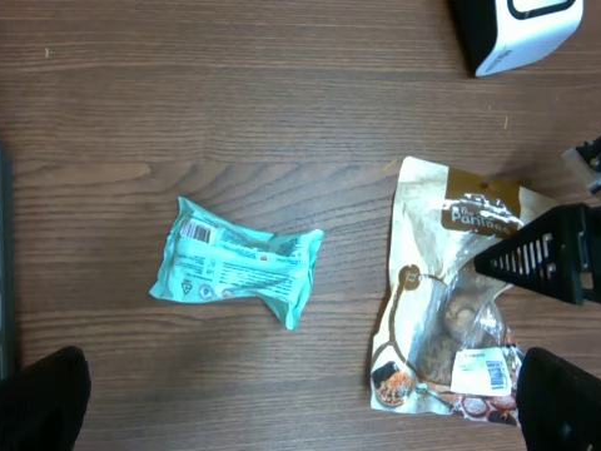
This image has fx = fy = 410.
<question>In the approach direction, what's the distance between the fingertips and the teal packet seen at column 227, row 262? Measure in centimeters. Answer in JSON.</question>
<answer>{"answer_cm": 20.5}</answer>
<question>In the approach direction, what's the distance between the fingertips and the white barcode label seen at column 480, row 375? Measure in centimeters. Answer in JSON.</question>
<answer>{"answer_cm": 21.0}</answer>
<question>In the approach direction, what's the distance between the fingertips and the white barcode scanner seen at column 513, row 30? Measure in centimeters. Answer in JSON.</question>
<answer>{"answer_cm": 31.6}</answer>
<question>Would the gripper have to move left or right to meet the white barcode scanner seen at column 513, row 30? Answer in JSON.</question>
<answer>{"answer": "right"}</answer>
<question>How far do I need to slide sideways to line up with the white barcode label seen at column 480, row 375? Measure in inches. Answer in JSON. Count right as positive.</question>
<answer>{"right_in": 6.8}</answer>
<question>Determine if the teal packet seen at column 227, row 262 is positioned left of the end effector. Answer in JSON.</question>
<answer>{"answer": true}</answer>
